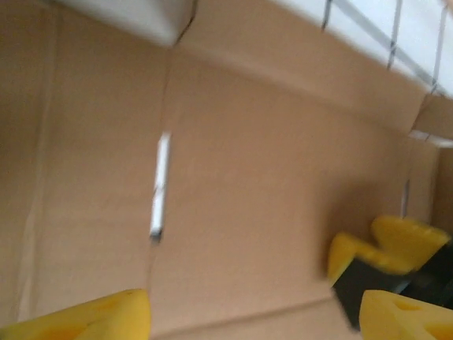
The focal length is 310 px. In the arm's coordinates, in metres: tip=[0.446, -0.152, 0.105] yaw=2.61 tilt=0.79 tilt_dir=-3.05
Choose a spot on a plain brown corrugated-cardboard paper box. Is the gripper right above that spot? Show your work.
Plain brown corrugated-cardboard paper box: pixel (289, 125)
Where the gripper would land: (142, 250)
Error right in the image ≈ 0.106 m
Error up in the image ≈ 0.078 m
Image right, in the arm's axes = (cos(yaw), sin(yaw)) = (cos(2.61), sin(2.61)) = (-0.862, 0.507)
Image up, in the arm's axes = (-sin(yaw), cos(yaw)) = (-0.507, -0.862)
Move = error right × image right + error up × image up = 0.106 × (-0.862, 0.507) + 0.078 × (-0.507, -0.862) = (-0.131, -0.013) m
New position = tip + move = (0.446, -0.152) + (-0.131, -0.013) = (0.315, -0.165) m
Length of the move = √((-0.131)² + (-0.013)²) = 0.132 m
Lined up (within 0.02 m)? 0.132 ≥ 0.02, so no
